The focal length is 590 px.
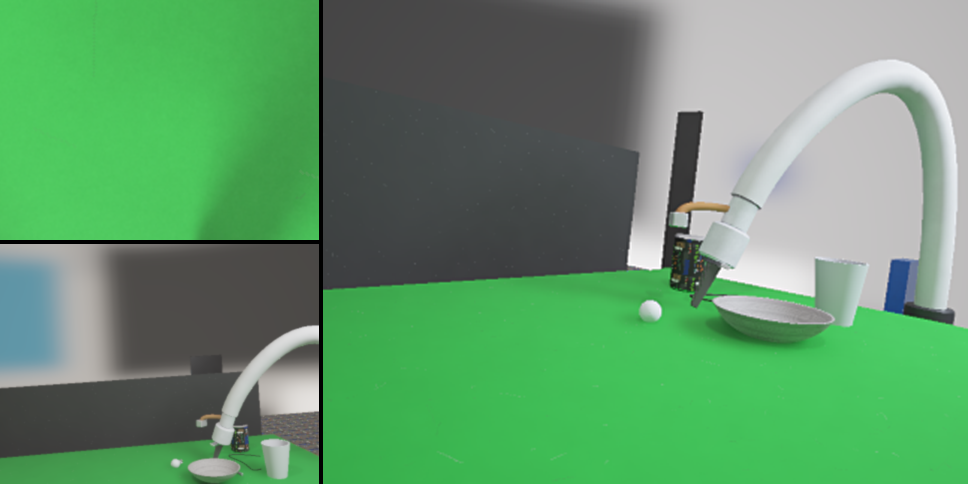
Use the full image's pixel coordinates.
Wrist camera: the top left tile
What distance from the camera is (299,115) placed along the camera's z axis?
128mm

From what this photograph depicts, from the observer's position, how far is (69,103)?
0.131m

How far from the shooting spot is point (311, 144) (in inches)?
5.05

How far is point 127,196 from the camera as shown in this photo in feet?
0.431

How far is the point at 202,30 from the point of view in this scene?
12.8cm

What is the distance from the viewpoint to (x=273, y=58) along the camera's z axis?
0.128 metres
